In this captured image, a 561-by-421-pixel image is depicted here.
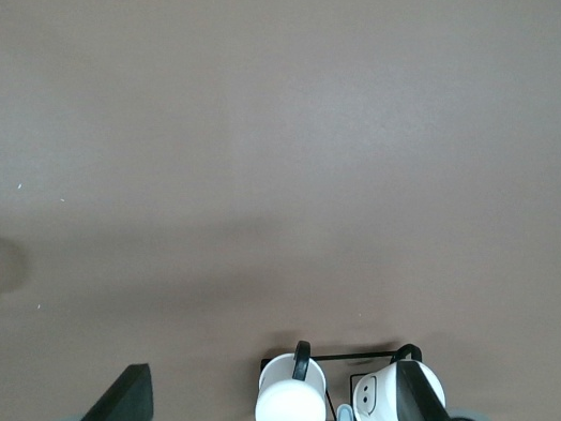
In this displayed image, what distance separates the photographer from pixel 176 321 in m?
0.644

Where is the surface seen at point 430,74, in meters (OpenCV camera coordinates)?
(0.214, -0.193, 0.579)

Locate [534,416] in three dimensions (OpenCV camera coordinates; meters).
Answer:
(0.413, 0.335, 0.641)

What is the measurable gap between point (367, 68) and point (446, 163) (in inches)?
7.05

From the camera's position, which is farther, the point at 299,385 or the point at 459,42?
the point at 459,42

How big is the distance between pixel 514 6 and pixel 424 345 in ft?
1.676

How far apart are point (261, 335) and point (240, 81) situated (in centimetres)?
38.0

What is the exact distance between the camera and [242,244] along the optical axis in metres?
0.624

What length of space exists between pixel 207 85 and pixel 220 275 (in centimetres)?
27.9

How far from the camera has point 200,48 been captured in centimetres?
58.9

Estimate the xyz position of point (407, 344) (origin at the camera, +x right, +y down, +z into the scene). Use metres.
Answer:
(0.197, 0.209, 0.630)

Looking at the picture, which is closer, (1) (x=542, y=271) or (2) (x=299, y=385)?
(2) (x=299, y=385)

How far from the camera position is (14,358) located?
663mm

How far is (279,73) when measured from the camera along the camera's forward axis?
58.8cm

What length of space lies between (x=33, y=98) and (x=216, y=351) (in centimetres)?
45.9

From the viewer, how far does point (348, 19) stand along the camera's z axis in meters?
0.574

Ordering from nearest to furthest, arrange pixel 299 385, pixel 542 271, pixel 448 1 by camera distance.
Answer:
pixel 299 385 < pixel 448 1 < pixel 542 271

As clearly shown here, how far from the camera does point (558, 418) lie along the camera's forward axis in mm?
639

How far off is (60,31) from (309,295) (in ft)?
1.698

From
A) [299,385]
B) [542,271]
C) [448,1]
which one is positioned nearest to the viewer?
[299,385]

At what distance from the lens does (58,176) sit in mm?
622

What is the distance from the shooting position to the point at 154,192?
0.619 metres
